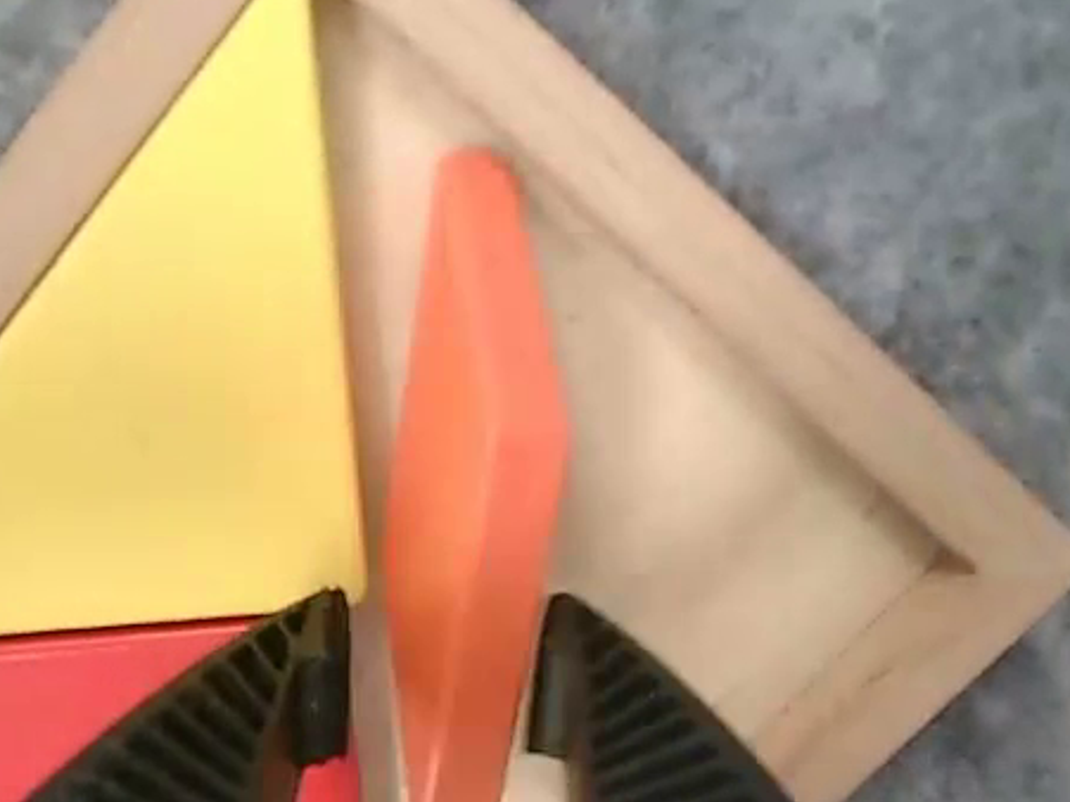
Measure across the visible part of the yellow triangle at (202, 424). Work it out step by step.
Actual size ≈ 4.7 cm
Endpoints: (31, 296), (361, 544)
Apparent size = √((361 - 31)² + (544 - 296)²) = 413 px
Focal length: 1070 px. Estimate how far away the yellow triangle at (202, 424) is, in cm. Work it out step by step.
Depth = focal length · actual size / apparent size = 1070 · 4.7 / 413 = 12.2 cm
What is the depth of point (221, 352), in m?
0.121
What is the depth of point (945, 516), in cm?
12.7
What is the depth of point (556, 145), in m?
0.116
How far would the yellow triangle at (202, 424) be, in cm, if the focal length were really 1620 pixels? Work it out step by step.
Depth = focal length · actual size / apparent size = 1620 · 4.7 / 413 = 18.4 cm
